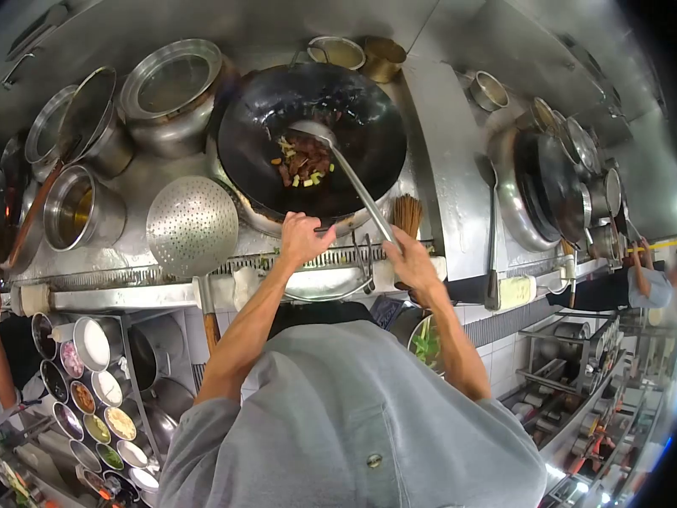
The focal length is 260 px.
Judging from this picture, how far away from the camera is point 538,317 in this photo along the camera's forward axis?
5.727 feet

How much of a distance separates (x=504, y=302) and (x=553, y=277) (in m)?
0.338

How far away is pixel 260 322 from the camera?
1.322ft

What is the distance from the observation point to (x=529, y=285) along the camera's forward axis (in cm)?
78.8

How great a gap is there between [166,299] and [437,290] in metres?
0.614

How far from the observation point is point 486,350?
157.3 cm

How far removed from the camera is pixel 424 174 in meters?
0.778

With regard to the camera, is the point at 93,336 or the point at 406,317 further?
the point at 406,317

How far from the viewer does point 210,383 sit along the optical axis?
0.298 metres

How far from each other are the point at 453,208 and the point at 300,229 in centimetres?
51.2

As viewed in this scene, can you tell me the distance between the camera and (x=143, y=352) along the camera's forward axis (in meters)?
0.941

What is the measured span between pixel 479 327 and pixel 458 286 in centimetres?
94.4

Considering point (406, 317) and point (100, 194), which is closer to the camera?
point (100, 194)

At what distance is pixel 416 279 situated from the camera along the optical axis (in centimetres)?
41.7

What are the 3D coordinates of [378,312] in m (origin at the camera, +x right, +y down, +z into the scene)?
(0.202, 0.290, 1.269)

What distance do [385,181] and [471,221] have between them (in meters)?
0.364

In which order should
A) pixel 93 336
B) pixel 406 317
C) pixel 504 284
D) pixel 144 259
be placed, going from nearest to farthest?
pixel 93 336 → pixel 144 259 → pixel 504 284 → pixel 406 317

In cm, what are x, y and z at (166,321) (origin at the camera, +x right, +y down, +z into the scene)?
(-69.8, 27.7, 86.7)

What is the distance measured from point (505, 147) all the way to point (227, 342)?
3.482 feet

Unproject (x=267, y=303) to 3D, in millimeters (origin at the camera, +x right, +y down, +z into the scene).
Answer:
(-119, 85, 425)

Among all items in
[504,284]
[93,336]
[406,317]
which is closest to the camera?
[93,336]

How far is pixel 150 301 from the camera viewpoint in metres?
0.544
